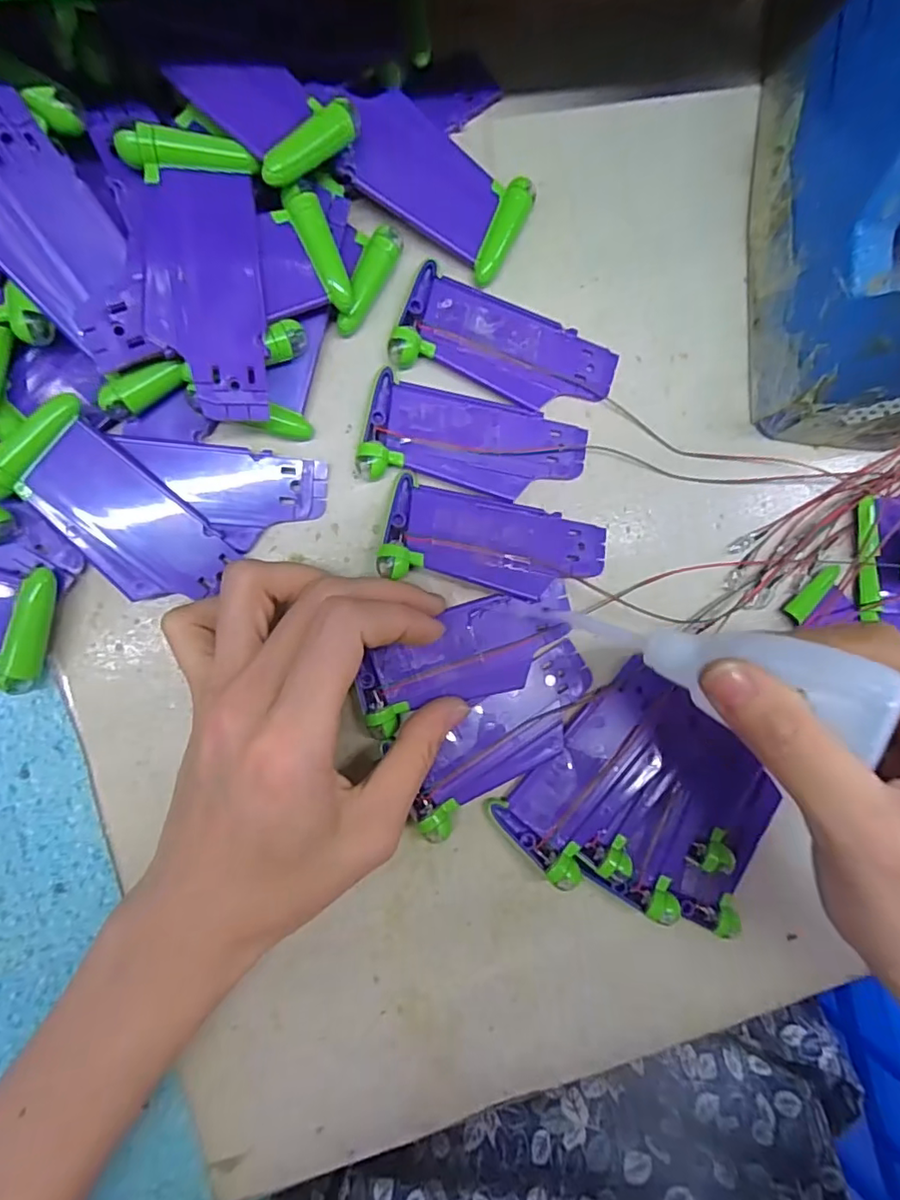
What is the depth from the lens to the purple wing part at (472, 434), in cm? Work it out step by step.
Edge pixels: (370, 406), (582, 472)
Actual size across the line of sight ≈ 8.9 cm
Size in the image = √((582 − 370)² + (472 − 406)²) = 222 px
Focal length ≈ 570 px
Distance from the camera = focal length × actual size ÷ size in the image = 570 × 8.9 ÷ 222 = 22.9 cm
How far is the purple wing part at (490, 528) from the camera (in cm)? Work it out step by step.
Edge pixels: (388, 517), (600, 574)
Actual size across the line of sight ≈ 8.8 cm
Size in the image = √((600 − 388)² + (574 − 517)²) = 220 px
Distance from the camera = focal length × actual size ÷ size in the image = 570 × 8.8 ÷ 220 = 22.8 cm
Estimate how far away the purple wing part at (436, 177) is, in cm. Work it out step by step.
Edge pixels: (349, 96), (526, 218)
Actual size across the line of sight ≈ 8.4 cm
Size in the image = √((526 − 349)² + (218 − 96)²) = 215 px
Distance from the camera = focal length × actual size ÷ size in the image = 570 × 8.4 ÷ 215 = 22.3 cm
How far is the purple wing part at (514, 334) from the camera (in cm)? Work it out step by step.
Edge pixels: (405, 303), (603, 400)
Actual size across the line of sight ≈ 8.9 cm
Size in the image = √((603 − 405)² + (400 − 303)²) = 220 px
Distance from the camera = focal length × actual size ÷ size in the image = 570 × 8.9 ÷ 220 = 23.1 cm
